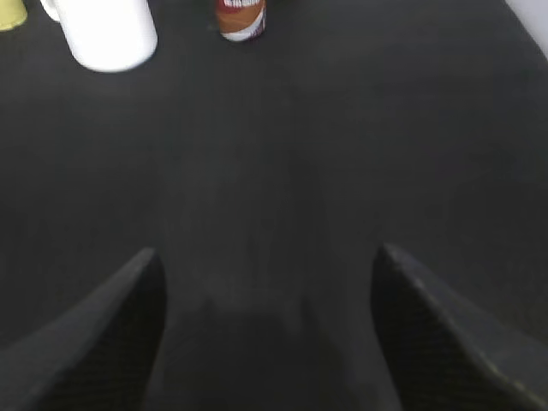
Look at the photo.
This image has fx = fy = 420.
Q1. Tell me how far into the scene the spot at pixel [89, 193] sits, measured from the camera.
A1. 30.4 centimetres

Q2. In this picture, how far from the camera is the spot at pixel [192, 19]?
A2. 43.2 centimetres

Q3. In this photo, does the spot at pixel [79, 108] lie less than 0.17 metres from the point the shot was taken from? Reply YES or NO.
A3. NO

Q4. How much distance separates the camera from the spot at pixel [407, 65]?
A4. 37.8 centimetres

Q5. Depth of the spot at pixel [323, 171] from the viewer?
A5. 31.0 centimetres

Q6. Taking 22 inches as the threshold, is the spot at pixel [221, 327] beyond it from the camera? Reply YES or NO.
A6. NO

